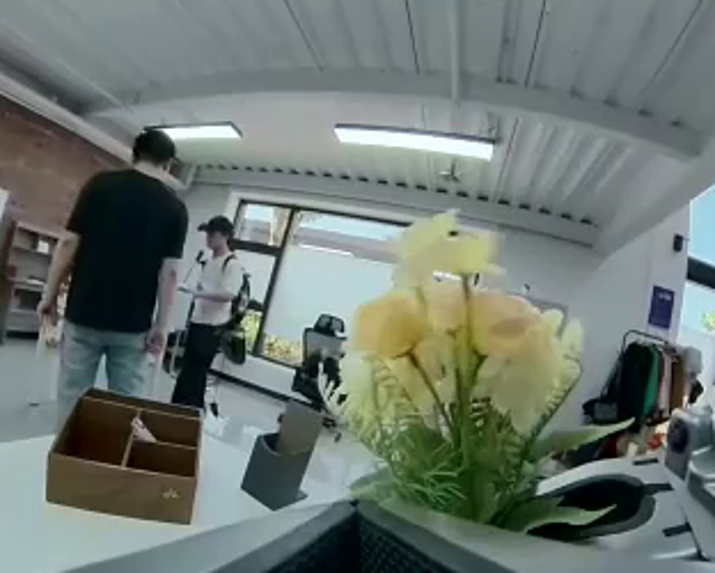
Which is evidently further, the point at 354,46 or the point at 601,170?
the point at 601,170

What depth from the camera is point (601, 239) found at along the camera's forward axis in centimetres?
333.0

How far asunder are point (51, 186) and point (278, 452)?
431.6 centimetres

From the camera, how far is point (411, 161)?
3.498 metres

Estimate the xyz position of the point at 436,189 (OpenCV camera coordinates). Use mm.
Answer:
(909, -1136, 3948)

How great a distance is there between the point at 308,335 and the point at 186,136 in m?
2.298

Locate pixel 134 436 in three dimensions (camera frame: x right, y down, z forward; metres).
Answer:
(-0.301, 0.195, 0.384)

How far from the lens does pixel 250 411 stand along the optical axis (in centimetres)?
317.9

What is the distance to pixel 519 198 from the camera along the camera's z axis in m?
3.571

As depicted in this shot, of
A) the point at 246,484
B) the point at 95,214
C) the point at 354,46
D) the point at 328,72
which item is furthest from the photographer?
the point at 328,72

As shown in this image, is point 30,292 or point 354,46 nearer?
point 354,46

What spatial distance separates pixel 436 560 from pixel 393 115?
313.9 centimetres

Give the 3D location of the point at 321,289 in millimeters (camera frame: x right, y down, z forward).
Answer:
(-441, 38, 4296)

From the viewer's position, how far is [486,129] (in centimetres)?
262.8

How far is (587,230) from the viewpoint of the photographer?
3512 mm

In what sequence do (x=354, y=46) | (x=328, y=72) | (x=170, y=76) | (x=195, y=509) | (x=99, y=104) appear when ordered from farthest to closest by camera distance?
(x=99, y=104) > (x=170, y=76) > (x=328, y=72) > (x=354, y=46) > (x=195, y=509)

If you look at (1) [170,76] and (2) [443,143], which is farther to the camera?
(1) [170,76]

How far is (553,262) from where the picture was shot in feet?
11.713

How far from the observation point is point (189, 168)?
4.641 m

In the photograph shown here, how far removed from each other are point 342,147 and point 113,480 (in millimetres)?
3652

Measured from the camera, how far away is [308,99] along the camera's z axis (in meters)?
2.503

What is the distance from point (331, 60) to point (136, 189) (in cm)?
186.0

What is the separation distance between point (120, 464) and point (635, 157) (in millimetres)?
3355
